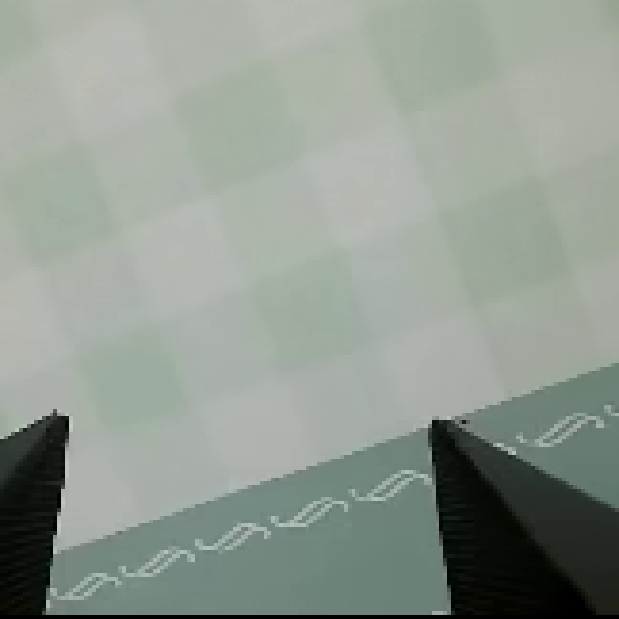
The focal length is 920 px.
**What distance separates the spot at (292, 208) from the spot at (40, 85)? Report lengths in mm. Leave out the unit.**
110

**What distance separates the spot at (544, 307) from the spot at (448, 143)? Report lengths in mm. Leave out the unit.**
72

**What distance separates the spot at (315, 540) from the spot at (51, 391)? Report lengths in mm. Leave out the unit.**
125

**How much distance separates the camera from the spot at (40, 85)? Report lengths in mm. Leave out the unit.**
354

